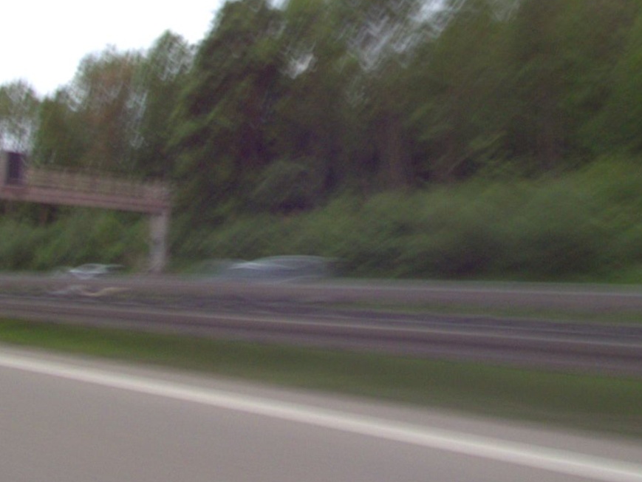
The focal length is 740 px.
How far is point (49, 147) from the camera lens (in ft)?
227

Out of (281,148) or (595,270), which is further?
(281,148)

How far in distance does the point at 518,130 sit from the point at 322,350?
41.2 meters

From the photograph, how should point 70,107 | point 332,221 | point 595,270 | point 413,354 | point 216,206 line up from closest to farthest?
point 413,354, point 595,270, point 332,221, point 216,206, point 70,107

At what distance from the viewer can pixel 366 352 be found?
337 inches

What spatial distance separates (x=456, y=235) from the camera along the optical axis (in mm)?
35614

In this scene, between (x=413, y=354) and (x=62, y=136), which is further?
(x=62, y=136)

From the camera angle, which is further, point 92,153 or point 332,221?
point 92,153

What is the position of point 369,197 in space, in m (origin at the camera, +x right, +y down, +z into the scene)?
(3.41, -3.02, 52.31)

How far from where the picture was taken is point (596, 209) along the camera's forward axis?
108 feet

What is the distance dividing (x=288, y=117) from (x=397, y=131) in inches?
335

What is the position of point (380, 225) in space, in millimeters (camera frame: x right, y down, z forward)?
(3392, -852, 42086)

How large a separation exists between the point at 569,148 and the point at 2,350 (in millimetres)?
41817

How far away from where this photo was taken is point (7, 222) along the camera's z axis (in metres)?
76.9

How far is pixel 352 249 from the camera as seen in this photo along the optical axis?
133 ft

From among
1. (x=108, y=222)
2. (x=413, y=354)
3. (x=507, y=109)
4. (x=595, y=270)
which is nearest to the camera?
(x=413, y=354)

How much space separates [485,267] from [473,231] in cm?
187

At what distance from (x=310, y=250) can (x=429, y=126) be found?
1275cm

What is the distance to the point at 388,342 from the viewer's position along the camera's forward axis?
798 cm

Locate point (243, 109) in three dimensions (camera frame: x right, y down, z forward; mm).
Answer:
(-5740, -9358, 54099)

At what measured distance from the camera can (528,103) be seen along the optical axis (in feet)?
173

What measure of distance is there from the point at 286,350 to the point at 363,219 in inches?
1460

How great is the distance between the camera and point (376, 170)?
55.5 meters
